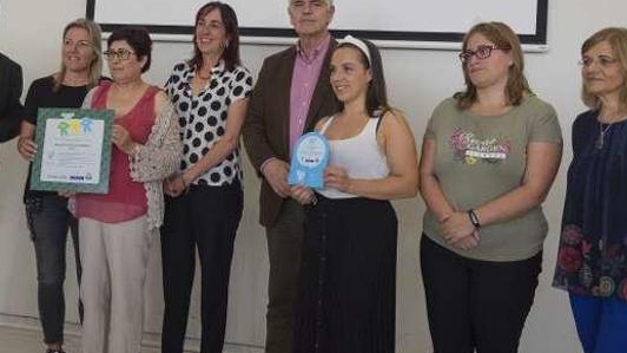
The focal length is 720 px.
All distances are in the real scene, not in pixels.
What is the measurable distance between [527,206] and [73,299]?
2603 mm

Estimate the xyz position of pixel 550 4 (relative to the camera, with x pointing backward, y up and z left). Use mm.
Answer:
(-3459, 801, -1095)

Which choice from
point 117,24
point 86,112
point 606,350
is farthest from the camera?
point 117,24

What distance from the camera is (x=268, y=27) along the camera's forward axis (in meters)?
3.60

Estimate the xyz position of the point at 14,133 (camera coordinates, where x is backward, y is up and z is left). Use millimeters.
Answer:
(-2877, 176, 1244)

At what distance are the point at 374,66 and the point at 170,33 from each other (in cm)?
171

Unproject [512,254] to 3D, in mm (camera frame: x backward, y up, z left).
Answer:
(-2133, -222, -563)

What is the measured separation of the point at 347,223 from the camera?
2215mm

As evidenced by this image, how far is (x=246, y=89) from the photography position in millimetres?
2761

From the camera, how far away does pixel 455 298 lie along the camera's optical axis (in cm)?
218

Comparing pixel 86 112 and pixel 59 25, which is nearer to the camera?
pixel 86 112

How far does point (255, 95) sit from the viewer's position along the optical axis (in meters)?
2.75

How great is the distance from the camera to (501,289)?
6.96ft

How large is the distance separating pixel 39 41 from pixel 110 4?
19.0 inches

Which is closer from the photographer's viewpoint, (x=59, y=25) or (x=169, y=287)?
(x=169, y=287)

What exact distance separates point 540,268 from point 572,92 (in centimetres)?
153

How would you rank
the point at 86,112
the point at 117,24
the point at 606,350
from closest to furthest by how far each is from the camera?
the point at 606,350 < the point at 86,112 < the point at 117,24

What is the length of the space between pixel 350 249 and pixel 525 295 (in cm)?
51

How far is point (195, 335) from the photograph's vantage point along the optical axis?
12.1 ft

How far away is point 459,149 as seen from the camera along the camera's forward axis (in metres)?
2.19

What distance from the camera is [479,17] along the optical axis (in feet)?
11.4

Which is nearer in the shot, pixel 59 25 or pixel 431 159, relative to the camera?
pixel 431 159

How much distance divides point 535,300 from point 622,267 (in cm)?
148
